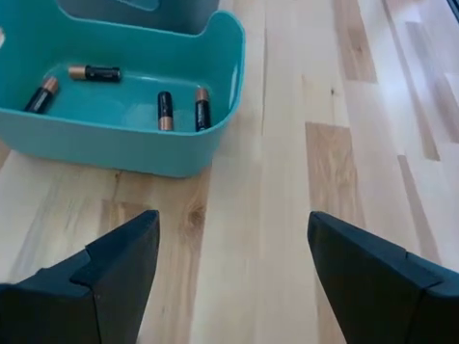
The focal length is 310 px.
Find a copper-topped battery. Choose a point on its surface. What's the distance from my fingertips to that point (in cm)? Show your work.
Where the fingertips would meet: pixel (236, 227), depth: about 11.0 cm
Copper-topped battery: pixel (92, 73), depth: about 30.5 cm
Ahead = object depth - fingertip depth = 30.5 - 11.0 = 19.5 cm
Right of the fingertips: about -12.3 cm
Down from the fingertips: about -11.7 cm
Total distance = sqrt(ahead^2 + right^2 + down^2) = sqrt(19.5^2 + (-12.3)^2 + (-11.7)^2) = 25.9 cm
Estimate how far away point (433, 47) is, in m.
0.398
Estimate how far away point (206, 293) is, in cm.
22.0
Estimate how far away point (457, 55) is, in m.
0.394
